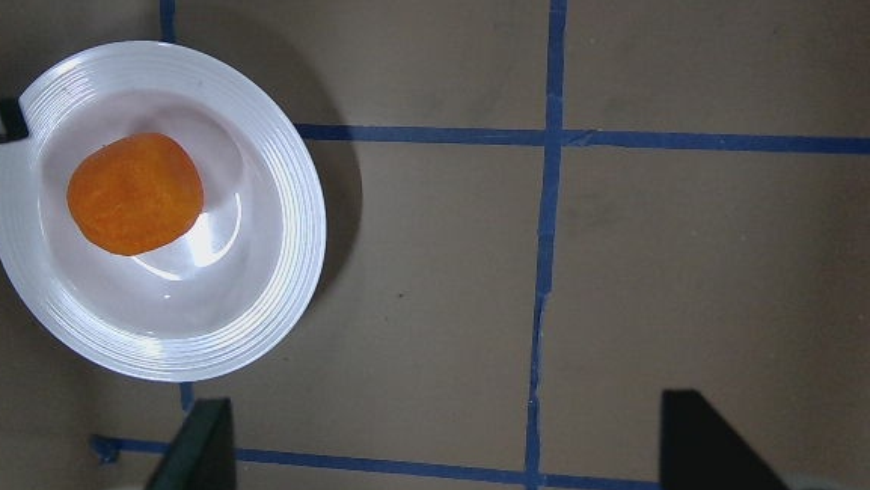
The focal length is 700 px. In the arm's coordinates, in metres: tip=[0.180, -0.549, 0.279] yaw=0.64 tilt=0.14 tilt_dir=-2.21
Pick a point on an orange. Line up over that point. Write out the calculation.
Orange: at (134, 195)
Where the gripper would land: (472, 177)
Gap right in the picture ≈ -0.190 m
Gap up in the picture ≈ 0.002 m
Picture right, in the arm's axes = (cos(yaw), sin(yaw)) = (cos(0.64), sin(0.64)) = (0.802, 0.597)
Picture up, in the arm's axes = (-sin(yaw), cos(yaw)) = (-0.597, 0.802)
Move = gap right × picture right + gap up × picture up = -0.190 × (0.802, 0.597) + 0.002 × (-0.597, 0.802) = (-0.154, -0.112) m
Goal = tip + move = (0.180, -0.549) + (-0.154, -0.112) = (0.026, -0.661) m
Length of the move = √((-0.154)² + (-0.112)²) = 0.190 m
Lined up before moving (within 0.02 m)? 0.190 ≥ 0.02, so no
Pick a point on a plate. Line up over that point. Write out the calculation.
Plate: at (195, 308)
Where the gripper would land: (472, 177)
Gap right in the picture ≈ -0.185 m
Gap up in the picture ≈ -0.088 m
Picture right, in the arm's axes = (cos(yaw), sin(yaw)) = (cos(0.64), sin(0.64)) = (0.802, 0.597)
Picture up, in the arm's axes = (-sin(yaw), cos(yaw)) = (-0.597, 0.802)
Move = gap right × picture right + gap up × picture up = -0.185 × (0.802, 0.597) + (-0.088) × (-0.597, 0.802) = (-0.096, -0.181) m
Goal = tip + move = (0.180, -0.549) + (-0.096, -0.181) = (0.084, -0.730) m
Length of the move = √((-0.096)² + (-0.181)²) = 0.205 m
Lined up before moving (within 0.02 m)? 0.205 ≥ 0.02, so no
